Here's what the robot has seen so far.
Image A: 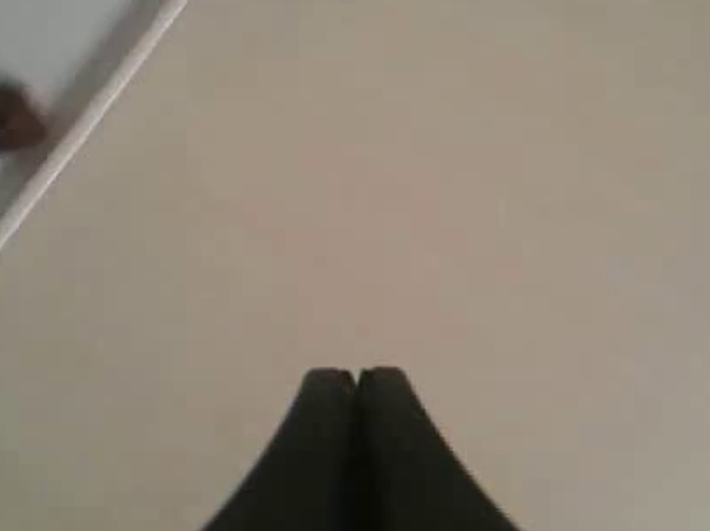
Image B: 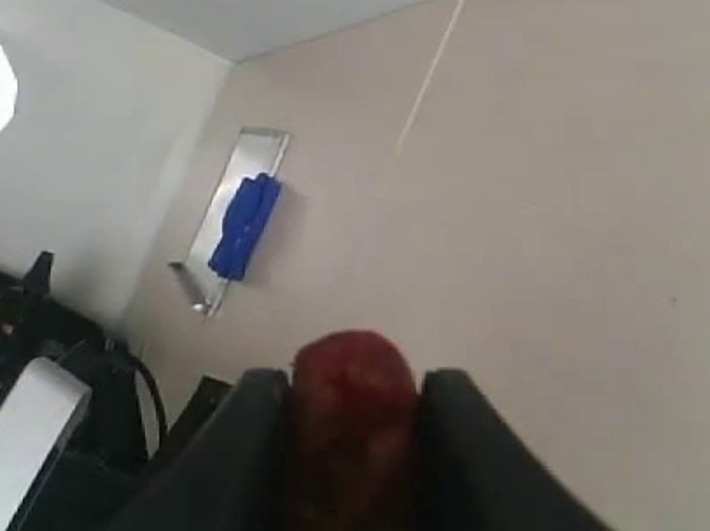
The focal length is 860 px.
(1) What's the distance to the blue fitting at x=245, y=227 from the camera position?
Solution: Maybe 1231 millimetres.
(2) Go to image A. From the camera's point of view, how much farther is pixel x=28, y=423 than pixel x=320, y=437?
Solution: Estimated 232 millimetres.
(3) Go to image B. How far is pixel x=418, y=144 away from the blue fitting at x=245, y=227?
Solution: Roughly 469 millimetres in a straight line.
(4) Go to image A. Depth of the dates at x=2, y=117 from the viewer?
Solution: About 320 millimetres.
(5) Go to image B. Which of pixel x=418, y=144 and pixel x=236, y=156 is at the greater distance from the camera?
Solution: Pixel x=236, y=156.
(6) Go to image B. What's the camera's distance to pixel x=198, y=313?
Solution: Depth: 1379 millimetres.
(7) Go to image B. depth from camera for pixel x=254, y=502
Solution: Looks like 88 millimetres.
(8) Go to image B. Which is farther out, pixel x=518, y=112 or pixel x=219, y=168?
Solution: Pixel x=219, y=168.
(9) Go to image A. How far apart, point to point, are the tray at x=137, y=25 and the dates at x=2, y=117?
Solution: roughly 66 millimetres
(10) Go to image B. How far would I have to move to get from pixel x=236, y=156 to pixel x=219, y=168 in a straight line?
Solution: Just about 108 millimetres.
